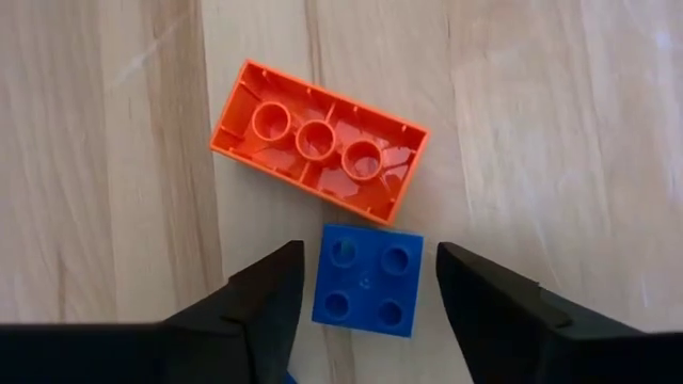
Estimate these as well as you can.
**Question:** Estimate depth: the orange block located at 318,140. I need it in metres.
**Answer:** It's 0.114 m away.

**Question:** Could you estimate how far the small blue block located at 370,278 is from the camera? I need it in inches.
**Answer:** That's 4.2 in.

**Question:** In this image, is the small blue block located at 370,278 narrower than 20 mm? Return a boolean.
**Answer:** False

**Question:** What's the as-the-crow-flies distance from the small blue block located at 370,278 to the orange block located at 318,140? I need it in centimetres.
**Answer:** Close to 4.7 cm.

